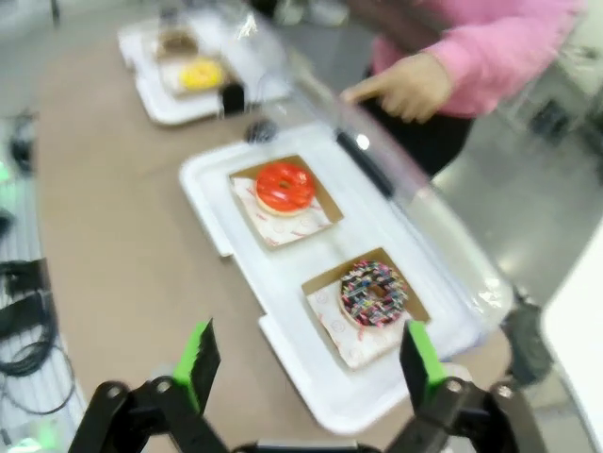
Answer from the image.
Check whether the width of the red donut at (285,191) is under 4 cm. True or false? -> False
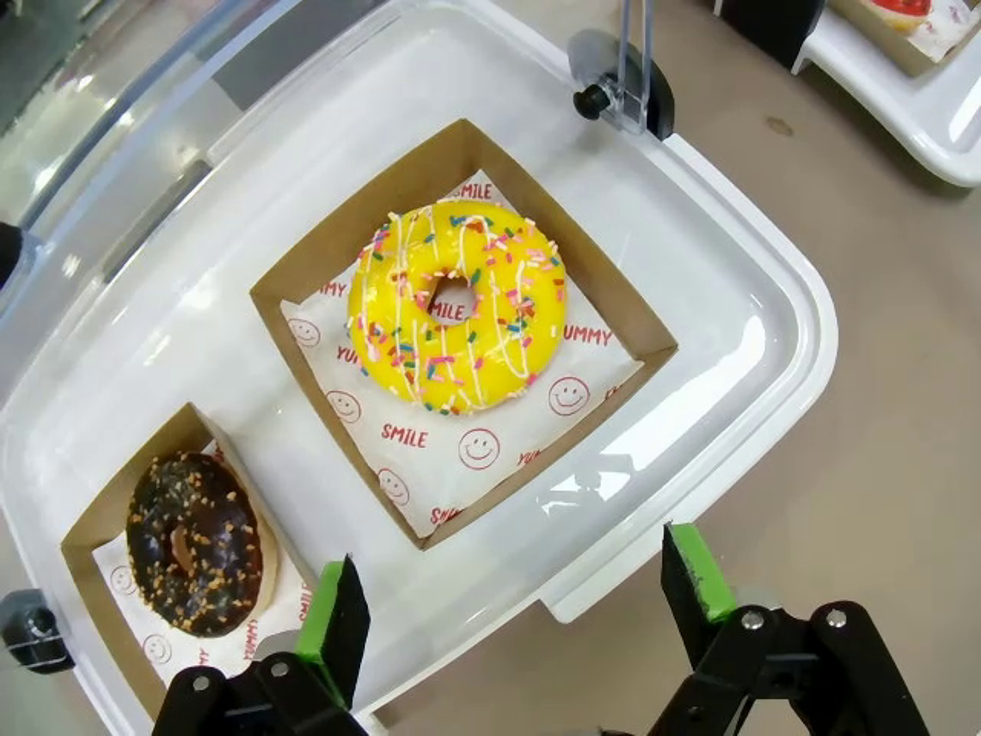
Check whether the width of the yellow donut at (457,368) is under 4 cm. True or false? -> False
